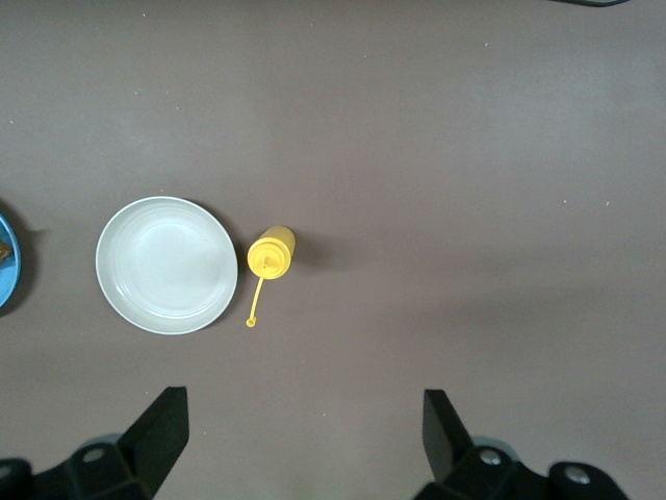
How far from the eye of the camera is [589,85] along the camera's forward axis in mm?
558

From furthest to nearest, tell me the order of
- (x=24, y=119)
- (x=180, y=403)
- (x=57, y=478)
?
(x=24, y=119) > (x=180, y=403) > (x=57, y=478)

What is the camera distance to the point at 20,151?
55.7cm

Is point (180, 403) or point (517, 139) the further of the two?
point (517, 139)

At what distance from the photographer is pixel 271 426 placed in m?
0.638

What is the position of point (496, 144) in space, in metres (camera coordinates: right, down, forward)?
(0.229, -0.152, 0.569)

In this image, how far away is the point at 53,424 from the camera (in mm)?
629

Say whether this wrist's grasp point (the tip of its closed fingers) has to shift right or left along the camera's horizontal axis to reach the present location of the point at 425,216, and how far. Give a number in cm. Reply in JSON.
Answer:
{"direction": "right", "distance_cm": 14.0}

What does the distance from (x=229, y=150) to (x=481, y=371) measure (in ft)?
1.656

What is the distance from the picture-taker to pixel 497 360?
0.626m

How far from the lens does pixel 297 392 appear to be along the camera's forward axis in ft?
2.061

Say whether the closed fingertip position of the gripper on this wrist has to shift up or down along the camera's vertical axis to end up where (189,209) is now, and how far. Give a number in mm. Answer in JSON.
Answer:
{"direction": "up", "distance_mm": 118}

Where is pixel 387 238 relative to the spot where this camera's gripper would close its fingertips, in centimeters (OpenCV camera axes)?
(8.6, -8.0, 42.4)

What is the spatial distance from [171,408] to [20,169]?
0.601 metres

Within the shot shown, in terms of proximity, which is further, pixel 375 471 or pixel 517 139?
pixel 375 471

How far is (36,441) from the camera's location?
2.076 ft

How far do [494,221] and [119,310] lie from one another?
21.96 inches

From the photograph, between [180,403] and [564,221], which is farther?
[564,221]

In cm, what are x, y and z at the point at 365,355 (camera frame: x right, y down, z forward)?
(4.6, 16.0, 61.9)

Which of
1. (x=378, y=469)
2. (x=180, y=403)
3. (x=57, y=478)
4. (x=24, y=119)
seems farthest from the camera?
(x=378, y=469)

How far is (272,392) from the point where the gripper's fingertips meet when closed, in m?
0.498

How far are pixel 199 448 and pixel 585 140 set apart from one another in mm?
750

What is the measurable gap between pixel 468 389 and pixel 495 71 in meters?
0.473

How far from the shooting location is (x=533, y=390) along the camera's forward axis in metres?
0.637

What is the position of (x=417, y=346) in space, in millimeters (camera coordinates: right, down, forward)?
(126, 145, 618)

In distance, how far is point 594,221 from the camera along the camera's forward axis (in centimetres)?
59.2

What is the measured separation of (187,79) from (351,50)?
226 mm
